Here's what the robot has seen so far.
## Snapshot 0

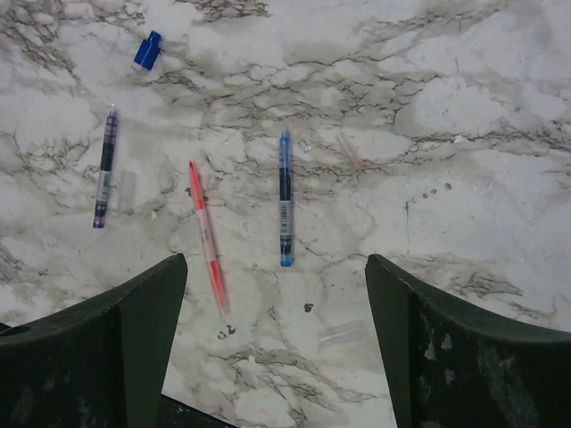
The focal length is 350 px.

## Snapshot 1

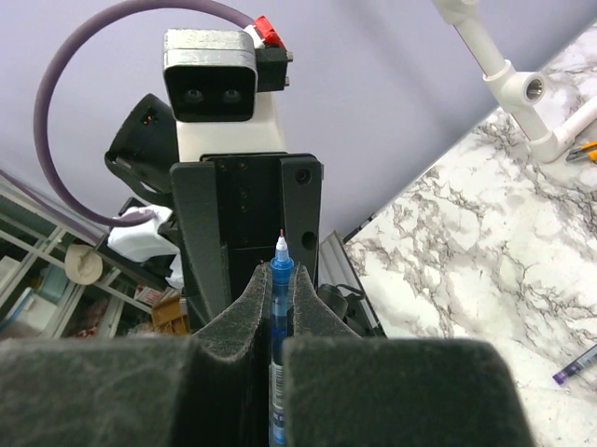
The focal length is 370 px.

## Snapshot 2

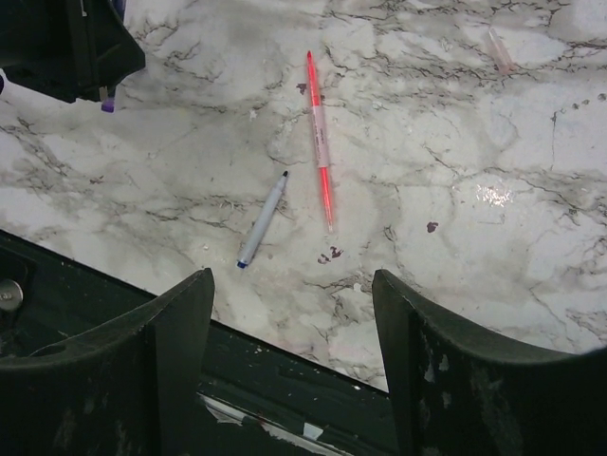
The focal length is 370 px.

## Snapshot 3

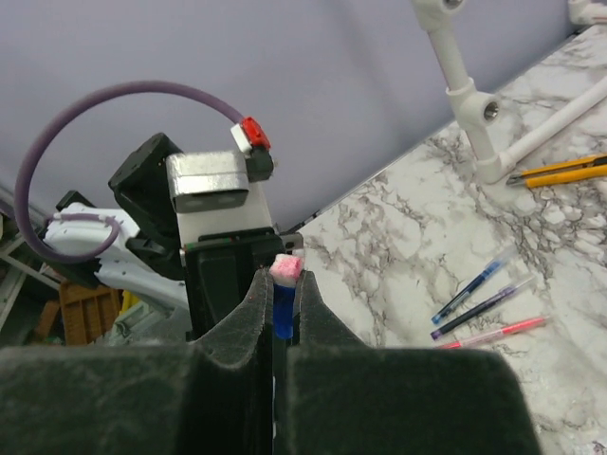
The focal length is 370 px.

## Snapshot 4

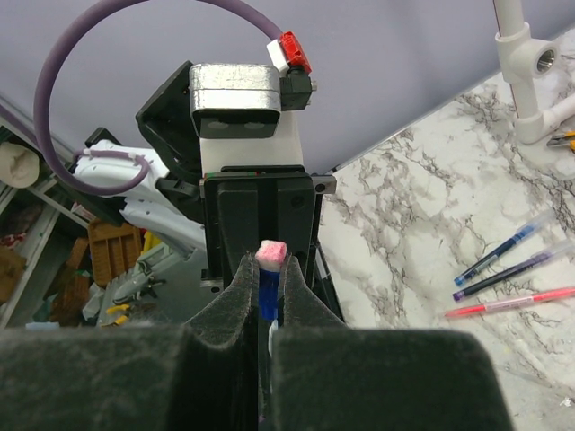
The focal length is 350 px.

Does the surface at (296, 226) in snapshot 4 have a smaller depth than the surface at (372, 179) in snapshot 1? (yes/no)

Yes.

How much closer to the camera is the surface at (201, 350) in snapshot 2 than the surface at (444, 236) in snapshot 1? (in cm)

45.9 cm.

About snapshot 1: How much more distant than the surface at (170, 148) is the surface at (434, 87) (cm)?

43.5 cm.

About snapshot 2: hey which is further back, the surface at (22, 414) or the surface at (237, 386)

The surface at (237, 386).

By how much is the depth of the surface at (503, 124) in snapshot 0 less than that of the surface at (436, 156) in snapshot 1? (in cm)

49.3 cm.

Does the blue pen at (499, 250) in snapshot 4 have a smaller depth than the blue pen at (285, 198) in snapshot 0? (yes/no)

No.

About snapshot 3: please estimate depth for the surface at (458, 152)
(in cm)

64.3 cm.

